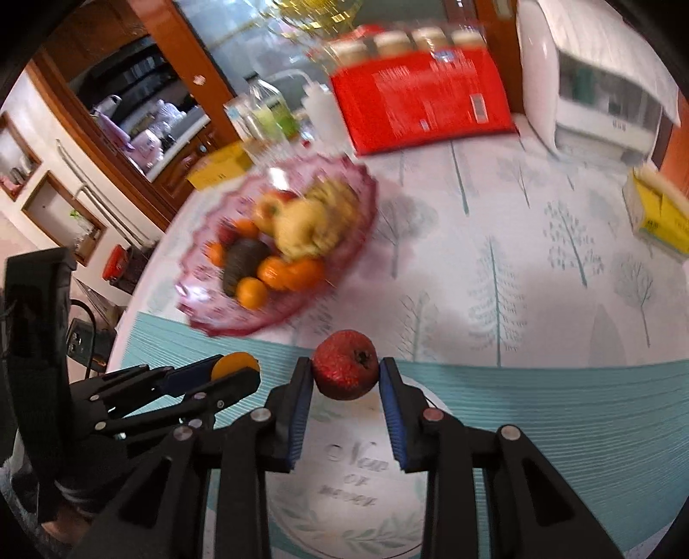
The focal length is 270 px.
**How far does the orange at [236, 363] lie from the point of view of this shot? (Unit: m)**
0.169 metres

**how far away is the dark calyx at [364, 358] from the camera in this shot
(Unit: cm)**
11.6 centimetres

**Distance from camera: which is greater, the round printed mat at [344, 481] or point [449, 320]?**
point [449, 320]

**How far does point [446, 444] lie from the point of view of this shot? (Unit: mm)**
64 millimetres

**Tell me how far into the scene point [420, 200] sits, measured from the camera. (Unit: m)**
0.320 metres

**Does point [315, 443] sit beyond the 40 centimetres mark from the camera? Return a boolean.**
false

